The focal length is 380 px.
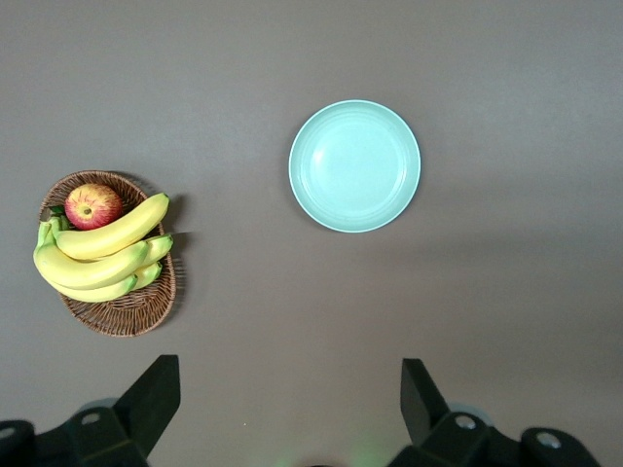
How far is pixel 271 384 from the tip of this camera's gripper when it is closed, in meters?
0.553

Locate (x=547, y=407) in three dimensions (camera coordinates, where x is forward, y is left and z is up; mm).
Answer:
(665, -414, -302)

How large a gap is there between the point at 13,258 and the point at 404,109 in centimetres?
69.6

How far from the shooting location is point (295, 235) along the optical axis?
0.618 meters

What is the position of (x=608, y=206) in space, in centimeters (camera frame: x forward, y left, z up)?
(59.4, -46.8, 4.9)

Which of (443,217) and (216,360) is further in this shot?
(216,360)

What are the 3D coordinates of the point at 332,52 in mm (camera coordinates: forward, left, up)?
(560, -27, 277)

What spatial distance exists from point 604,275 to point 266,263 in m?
0.560

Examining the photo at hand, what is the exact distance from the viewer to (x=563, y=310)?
0.630 m

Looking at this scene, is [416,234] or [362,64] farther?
[416,234]

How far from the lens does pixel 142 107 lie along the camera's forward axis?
0.584m

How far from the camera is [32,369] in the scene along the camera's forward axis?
68.3 centimetres

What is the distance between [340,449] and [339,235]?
404 millimetres

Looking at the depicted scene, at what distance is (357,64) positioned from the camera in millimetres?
563

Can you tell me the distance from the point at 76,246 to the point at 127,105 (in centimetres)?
22.9

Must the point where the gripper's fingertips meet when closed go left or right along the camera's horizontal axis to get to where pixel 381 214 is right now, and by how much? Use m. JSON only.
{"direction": "right", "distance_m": 0.115}

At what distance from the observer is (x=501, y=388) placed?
66.0 centimetres

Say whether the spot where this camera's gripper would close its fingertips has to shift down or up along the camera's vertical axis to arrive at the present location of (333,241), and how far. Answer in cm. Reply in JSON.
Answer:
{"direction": "up", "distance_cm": 5.6}

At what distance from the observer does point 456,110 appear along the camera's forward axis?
571 mm

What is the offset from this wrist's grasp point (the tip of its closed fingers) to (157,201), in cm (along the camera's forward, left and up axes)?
(39.0, 22.2, 11.5)

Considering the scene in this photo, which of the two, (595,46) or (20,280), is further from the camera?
(20,280)

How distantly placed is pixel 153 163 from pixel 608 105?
70.7 centimetres

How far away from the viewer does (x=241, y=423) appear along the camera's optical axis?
2.274ft

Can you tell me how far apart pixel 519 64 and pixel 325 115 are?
0.297m

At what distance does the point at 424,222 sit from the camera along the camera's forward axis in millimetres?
607

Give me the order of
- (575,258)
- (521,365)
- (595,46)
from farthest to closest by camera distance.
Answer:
(521,365), (575,258), (595,46)

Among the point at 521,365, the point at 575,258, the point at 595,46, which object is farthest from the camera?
the point at 521,365
